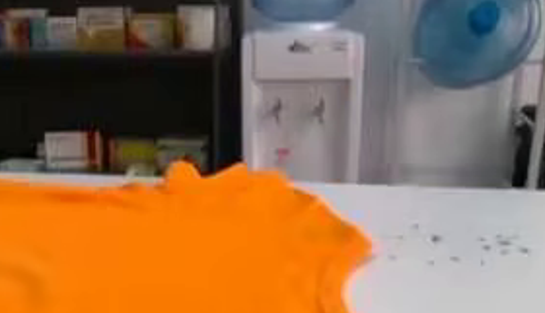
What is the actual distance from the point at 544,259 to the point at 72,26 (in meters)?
1.66

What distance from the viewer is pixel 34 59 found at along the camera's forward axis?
78.87 inches

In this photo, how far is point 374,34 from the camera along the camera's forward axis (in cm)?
187.7

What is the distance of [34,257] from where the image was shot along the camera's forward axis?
20.31 inches

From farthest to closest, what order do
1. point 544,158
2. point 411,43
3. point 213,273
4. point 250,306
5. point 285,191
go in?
point 544,158
point 411,43
point 285,191
point 213,273
point 250,306

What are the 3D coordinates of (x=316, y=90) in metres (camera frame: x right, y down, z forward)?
(0.102, -0.160, 1.622)

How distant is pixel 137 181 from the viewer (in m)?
0.72

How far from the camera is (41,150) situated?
78.38 inches

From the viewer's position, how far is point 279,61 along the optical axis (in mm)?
1589

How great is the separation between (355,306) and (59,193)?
14.20 inches

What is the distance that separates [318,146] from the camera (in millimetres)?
1681

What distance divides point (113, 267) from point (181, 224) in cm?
10.4

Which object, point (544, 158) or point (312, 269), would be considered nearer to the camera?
point (312, 269)

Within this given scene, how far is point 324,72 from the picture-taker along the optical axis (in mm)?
1595

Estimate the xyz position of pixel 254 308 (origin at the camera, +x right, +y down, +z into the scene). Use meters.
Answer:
(-0.013, 0.106, 0.439)

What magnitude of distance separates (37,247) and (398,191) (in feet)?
1.24

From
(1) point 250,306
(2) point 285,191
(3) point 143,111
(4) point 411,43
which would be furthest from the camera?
(3) point 143,111

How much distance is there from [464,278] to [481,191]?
8.88 inches

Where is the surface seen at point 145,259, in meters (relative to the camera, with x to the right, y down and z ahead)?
(-0.106, 0.085, 0.516)

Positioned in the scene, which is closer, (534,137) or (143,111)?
(534,137)

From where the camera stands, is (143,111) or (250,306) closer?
(250,306)

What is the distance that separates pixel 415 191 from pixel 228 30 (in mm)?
1249

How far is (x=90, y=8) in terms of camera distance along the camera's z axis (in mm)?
1885
